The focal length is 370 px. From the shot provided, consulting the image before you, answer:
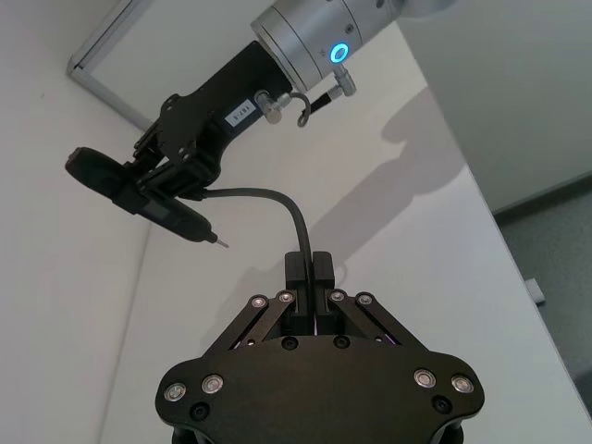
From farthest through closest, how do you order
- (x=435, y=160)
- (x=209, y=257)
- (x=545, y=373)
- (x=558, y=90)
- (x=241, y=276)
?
(x=558, y=90) > (x=209, y=257) > (x=241, y=276) > (x=435, y=160) > (x=545, y=373)

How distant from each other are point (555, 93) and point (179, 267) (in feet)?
2.43

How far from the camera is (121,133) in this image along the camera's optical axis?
842 mm

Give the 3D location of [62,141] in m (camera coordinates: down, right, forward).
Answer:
(-0.155, -0.441, 0.684)

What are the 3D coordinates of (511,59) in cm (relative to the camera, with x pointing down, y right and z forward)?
(-28.5, 37.7, 62.6)

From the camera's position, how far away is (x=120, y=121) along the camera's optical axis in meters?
0.86

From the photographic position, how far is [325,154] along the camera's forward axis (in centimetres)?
50.1

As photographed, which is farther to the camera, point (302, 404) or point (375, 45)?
point (375, 45)

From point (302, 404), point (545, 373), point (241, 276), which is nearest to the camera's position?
point (302, 404)

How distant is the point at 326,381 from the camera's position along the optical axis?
0.11m

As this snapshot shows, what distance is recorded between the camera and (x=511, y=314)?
0.845ft

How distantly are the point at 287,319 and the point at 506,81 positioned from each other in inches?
27.61

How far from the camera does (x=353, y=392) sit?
0.340 ft

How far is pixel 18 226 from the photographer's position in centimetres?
54.6

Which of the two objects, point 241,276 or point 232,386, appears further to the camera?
point 241,276

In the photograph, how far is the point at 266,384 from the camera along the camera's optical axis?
0.11 m

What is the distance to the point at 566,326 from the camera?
29.32 inches

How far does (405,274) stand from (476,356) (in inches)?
3.57

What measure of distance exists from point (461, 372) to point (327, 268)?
75mm

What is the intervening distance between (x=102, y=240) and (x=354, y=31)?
59.7 centimetres

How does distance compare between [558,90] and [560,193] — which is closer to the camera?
[558,90]

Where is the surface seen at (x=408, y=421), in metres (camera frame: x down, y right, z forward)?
(0.052, 0.030, 0.095)

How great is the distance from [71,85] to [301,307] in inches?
33.20
